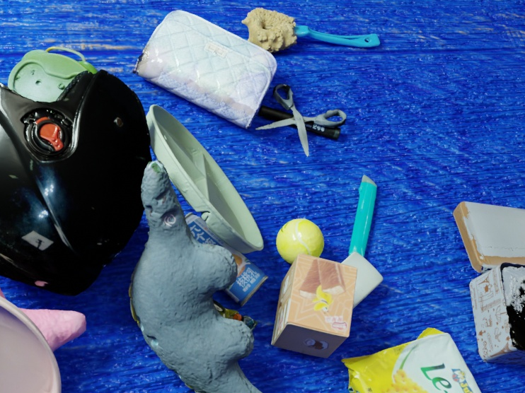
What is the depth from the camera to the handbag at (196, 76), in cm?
98.1
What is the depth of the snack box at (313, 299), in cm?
81.6
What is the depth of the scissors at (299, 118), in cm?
99.1
